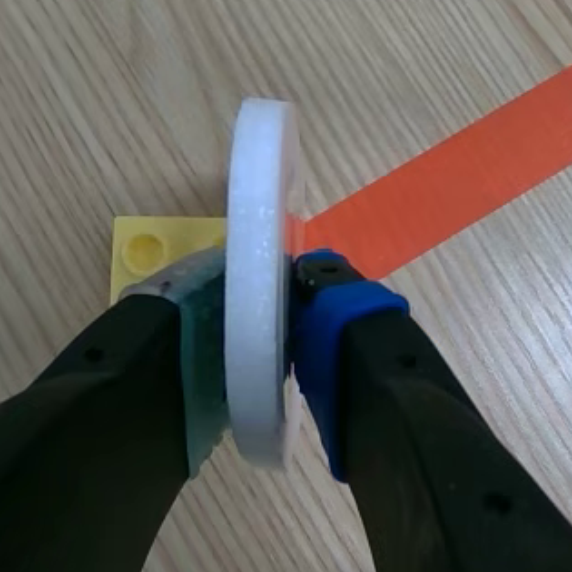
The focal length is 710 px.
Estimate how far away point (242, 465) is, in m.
0.157
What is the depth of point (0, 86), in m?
0.170
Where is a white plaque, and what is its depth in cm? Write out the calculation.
Pixel: (260, 191)
Edge pixels: (262, 465), (265, 100)
Size in the image = √((265 − 262)² + (465 − 100)²) = 365 px
Real size ≈ 5.3 cm
Depth = focal length × real size ÷ size in the image = 710 × 5.3 ÷ 365 = 10.3 cm
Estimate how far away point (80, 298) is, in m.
0.163
